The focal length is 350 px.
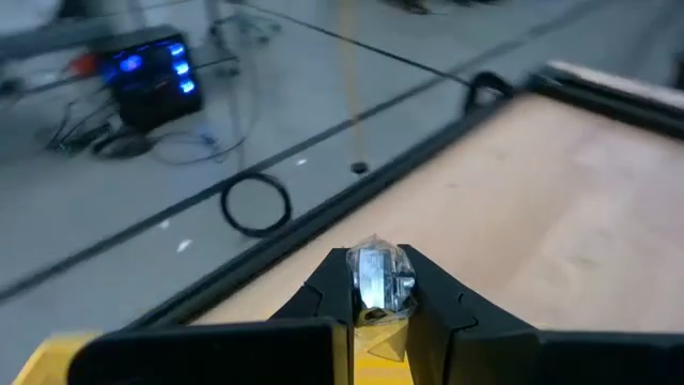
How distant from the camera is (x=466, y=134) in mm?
479

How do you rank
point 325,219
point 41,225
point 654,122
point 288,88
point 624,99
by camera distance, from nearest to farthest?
point 325,219
point 654,122
point 624,99
point 41,225
point 288,88

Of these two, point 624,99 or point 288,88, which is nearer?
point 624,99

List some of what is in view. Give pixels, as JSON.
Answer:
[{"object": "silvery-clear packet", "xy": [375, 275]}]

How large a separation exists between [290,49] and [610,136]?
2.959 meters

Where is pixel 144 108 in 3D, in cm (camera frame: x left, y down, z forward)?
(120.0, -52.4, 206.2)

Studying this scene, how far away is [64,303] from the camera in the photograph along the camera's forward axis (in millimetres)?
1253

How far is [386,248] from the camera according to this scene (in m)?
0.094

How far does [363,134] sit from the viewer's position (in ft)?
6.707

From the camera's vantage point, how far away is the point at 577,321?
0.276m

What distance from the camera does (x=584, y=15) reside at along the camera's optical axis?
3609mm

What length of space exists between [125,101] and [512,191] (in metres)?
2.218

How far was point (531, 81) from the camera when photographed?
1.869 ft

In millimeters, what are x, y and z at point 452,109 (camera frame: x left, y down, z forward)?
(-700, -560, 2243)

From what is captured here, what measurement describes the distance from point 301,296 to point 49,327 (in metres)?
1.567

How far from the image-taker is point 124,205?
1.617 metres

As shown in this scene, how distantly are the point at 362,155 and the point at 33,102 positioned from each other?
7.540ft

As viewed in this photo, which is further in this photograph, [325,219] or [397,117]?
[397,117]
